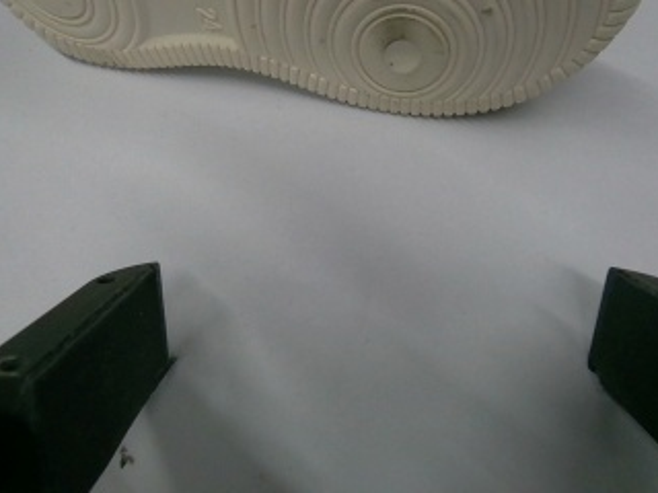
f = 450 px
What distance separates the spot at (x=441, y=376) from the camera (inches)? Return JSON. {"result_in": 3.7}
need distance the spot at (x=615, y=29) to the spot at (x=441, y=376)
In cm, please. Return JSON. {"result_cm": 8.4}
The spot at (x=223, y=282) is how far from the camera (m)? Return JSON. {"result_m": 0.092}
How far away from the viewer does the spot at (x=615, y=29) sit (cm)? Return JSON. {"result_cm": 9.6}
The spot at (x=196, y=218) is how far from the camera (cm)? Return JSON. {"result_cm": 9.9}
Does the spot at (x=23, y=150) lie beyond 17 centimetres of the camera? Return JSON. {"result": false}
